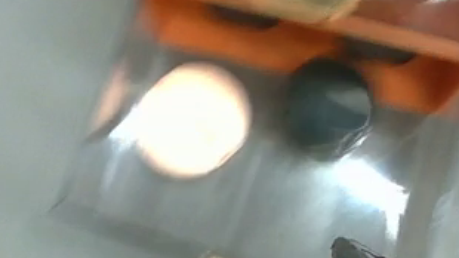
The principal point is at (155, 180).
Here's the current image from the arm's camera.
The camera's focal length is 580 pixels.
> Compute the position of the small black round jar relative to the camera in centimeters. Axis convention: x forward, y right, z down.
(29.1, 8.6, -3.7)
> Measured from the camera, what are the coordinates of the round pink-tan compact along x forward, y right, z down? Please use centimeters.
(31.0, 1.8, -3.2)
